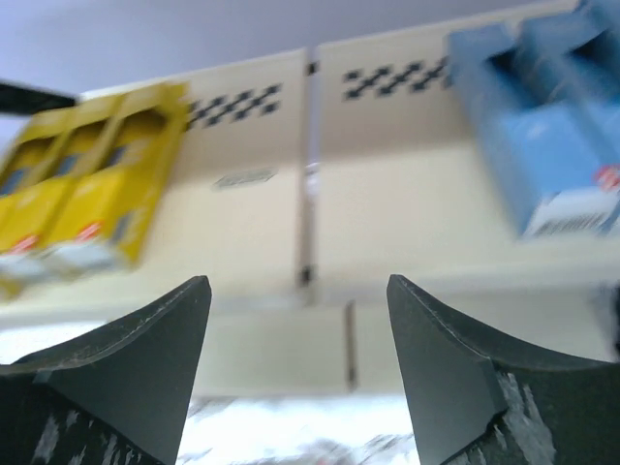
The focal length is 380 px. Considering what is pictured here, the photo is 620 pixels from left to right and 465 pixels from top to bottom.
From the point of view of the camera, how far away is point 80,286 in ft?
0.759

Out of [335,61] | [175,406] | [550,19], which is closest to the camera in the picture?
[175,406]

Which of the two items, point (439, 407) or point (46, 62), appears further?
point (46, 62)

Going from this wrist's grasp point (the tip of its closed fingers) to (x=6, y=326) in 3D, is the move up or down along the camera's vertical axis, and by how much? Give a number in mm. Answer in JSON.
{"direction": "down", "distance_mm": 39}

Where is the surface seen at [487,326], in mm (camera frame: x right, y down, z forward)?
(43, 23, 93)

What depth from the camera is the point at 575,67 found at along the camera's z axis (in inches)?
8.25

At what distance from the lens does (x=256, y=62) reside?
344 mm

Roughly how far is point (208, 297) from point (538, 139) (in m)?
0.173

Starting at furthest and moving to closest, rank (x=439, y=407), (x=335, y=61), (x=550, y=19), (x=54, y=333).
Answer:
1. (x=54, y=333)
2. (x=335, y=61)
3. (x=550, y=19)
4. (x=439, y=407)

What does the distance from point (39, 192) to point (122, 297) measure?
0.090 m

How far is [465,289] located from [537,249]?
40 mm

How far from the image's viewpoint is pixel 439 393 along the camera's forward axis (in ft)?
0.302

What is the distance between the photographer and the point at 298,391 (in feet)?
1.239

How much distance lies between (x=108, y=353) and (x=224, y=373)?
34.9 cm

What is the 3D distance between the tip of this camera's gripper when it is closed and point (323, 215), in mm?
83

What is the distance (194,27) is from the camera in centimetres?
42.4

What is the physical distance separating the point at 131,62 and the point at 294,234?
15.01 inches

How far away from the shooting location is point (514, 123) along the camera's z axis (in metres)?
0.199

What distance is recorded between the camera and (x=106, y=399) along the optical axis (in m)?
0.076

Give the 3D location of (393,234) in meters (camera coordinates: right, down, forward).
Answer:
(0.044, 0.000, 0.208)

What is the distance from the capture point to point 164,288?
0.218 m

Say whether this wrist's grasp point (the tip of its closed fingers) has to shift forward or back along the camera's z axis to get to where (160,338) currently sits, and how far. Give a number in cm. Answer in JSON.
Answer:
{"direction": "back", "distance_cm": 4.7}

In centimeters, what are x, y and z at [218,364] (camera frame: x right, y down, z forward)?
(-10.0, 13.9, 40.4)

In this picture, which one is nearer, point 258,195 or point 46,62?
point 258,195

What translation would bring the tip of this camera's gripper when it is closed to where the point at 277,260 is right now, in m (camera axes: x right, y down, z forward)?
(-0.014, -0.005, 0.065)

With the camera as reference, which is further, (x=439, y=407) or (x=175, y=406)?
(x=175, y=406)

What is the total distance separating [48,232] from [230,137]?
0.137 m
